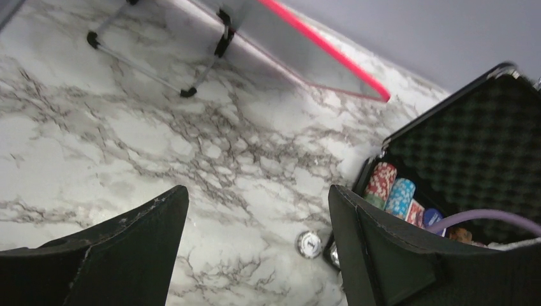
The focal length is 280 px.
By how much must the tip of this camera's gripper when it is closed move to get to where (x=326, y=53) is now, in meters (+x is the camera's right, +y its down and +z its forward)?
(0.047, -0.094, 0.054)

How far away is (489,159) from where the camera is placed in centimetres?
42.2

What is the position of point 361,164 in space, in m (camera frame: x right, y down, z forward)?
(0.161, 0.014, 0.503)

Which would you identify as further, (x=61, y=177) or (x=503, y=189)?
(x=503, y=189)

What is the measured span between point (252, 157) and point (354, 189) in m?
0.18

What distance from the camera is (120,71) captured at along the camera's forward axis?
0.38 meters

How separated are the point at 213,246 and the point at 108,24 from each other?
35.2cm

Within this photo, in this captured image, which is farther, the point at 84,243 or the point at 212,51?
the point at 212,51

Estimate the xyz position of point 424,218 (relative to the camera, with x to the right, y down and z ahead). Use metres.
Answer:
(0.261, 0.108, 0.473)

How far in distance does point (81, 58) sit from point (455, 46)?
2.286ft

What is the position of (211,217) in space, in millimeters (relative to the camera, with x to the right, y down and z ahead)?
(-82, 82, 368)

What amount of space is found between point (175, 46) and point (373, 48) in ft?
1.43

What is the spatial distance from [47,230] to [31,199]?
0.04 metres

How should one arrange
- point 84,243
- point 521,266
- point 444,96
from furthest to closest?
point 444,96
point 84,243
point 521,266

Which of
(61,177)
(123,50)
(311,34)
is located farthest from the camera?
(123,50)

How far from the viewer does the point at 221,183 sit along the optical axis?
388mm

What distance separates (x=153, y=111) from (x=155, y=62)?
0.266 ft

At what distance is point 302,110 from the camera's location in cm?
49.0

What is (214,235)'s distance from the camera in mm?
362

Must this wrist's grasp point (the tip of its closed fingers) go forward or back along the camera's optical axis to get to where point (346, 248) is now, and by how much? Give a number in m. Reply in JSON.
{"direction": "back", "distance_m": 0.032}

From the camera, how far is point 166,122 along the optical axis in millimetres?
386

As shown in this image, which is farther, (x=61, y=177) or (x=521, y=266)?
(x=61, y=177)

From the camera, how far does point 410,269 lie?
65 millimetres

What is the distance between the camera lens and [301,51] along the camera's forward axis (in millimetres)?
258

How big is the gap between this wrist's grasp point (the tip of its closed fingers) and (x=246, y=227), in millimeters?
248

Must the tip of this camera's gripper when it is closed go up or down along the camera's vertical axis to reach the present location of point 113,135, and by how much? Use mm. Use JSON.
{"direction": "up", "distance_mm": 46}

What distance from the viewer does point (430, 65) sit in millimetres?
647
